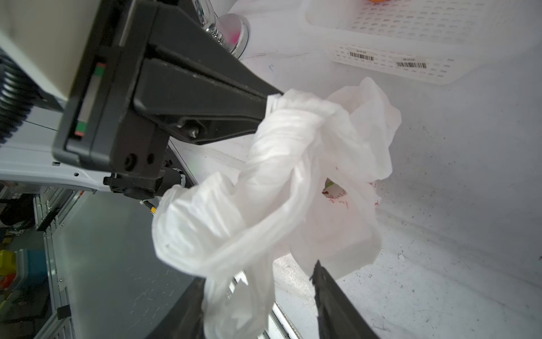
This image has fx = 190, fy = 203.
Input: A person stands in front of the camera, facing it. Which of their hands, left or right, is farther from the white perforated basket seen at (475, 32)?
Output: Right
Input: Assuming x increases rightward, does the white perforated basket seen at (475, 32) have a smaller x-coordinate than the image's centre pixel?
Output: No
